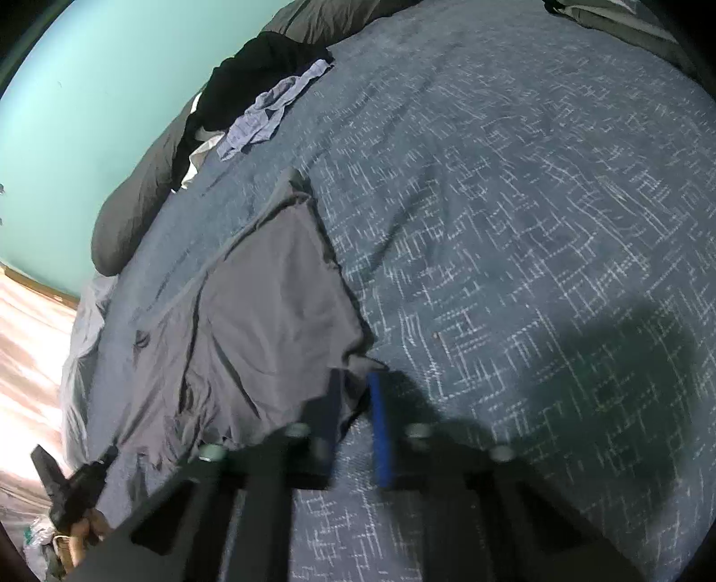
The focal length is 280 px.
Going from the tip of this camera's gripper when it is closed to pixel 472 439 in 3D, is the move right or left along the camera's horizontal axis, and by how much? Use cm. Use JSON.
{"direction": "right", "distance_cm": 4.4}

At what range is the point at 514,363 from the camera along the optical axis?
95 mm

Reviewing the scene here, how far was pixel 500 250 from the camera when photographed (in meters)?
0.118

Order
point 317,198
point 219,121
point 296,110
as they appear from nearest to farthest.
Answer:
point 317,198, point 296,110, point 219,121

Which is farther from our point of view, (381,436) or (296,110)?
(296,110)

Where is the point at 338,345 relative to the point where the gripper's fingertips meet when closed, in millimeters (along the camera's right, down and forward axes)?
(-10, -16, 18)

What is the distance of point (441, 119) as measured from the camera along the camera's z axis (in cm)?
17.2

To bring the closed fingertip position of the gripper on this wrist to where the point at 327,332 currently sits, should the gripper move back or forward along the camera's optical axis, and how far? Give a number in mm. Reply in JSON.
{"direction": "forward", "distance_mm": 26}

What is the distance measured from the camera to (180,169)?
670 mm

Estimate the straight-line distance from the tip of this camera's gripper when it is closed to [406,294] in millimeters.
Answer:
52

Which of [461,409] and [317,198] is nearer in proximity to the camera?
[461,409]

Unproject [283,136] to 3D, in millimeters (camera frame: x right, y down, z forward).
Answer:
(-108, -256, 343)

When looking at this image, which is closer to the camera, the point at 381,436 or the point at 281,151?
the point at 381,436

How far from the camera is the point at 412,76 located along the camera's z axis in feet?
0.719

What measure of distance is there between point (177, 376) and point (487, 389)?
27.8cm

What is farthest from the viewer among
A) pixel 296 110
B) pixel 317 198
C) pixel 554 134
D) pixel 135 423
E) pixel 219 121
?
pixel 219 121

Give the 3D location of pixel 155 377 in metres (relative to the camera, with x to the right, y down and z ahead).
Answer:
(-0.252, 0.087, 0.272)

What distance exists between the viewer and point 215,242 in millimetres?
303

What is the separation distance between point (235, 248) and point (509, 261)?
230mm

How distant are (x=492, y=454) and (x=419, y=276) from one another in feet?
0.322

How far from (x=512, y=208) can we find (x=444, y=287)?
0.056 meters

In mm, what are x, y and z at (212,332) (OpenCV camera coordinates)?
(-129, 22, 225)

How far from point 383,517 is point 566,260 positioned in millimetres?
137

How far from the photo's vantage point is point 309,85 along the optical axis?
396mm

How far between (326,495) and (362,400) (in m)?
0.054

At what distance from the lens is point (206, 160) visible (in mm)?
626

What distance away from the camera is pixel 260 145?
1.288 ft
